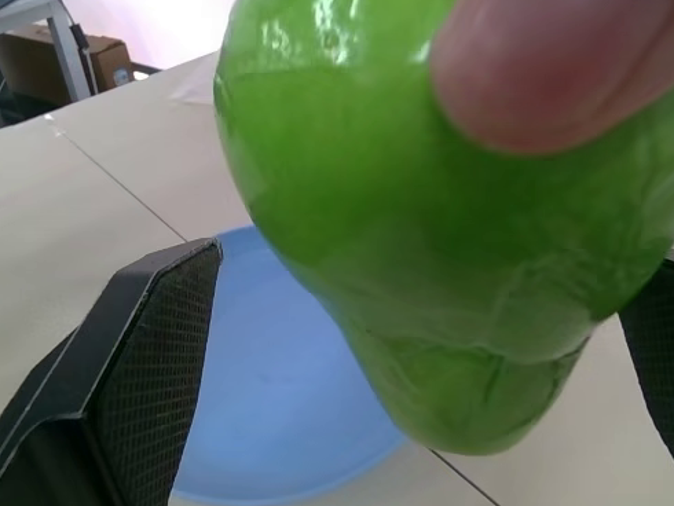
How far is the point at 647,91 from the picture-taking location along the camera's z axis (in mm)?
52

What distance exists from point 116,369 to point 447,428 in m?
0.053

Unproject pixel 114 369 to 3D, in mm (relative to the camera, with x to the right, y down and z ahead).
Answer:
(-25, 13, 61)

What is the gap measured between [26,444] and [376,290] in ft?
0.135

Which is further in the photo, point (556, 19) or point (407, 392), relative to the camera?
point (407, 392)

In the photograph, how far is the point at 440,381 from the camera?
8.2 cm

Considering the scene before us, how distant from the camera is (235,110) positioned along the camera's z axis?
2.63 inches

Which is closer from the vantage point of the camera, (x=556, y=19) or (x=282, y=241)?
(x=556, y=19)

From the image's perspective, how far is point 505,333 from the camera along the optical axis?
0.233 feet

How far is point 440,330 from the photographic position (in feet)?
0.237

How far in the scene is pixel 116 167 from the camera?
0.524 meters

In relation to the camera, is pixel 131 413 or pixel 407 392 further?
pixel 407 392

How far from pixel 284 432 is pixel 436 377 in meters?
0.208

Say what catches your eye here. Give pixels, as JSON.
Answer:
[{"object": "green fruit", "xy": [443, 186]}]

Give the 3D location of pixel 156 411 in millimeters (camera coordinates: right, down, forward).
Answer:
(-23, 20, 70)

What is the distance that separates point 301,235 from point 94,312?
2.9cm

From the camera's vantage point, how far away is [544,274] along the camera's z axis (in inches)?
2.48

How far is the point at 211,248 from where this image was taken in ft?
0.320
